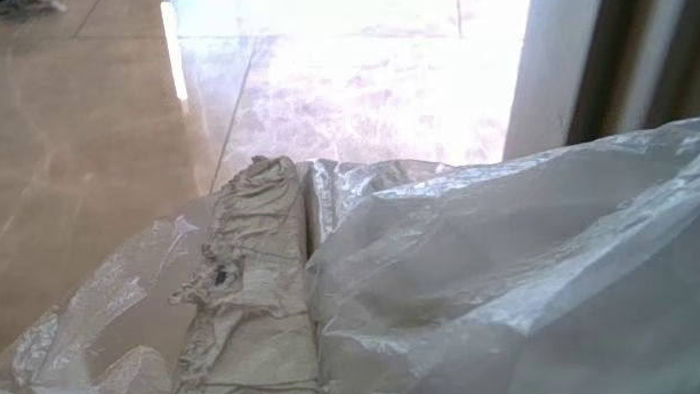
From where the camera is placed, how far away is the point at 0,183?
3.848ft

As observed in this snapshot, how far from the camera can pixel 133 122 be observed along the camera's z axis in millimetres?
1303

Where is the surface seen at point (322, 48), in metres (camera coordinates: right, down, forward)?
(-0.061, -0.295, 1.497)

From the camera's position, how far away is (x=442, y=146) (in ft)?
4.121

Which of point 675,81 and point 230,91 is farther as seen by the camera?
point 230,91

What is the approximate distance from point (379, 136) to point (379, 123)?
3.8cm

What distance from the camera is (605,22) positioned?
41.3 cm

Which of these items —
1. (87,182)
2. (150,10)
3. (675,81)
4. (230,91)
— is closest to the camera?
(675,81)

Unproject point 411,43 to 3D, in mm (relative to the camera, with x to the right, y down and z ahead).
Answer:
(113, -301, 1508)

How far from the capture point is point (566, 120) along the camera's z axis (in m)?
0.466

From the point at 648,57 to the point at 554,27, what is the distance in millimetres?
141

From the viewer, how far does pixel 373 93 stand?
1379 mm

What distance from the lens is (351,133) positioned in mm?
1285

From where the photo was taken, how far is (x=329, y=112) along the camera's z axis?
4.356 feet

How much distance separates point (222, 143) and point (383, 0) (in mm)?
585

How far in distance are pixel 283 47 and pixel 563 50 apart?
107.7 centimetres
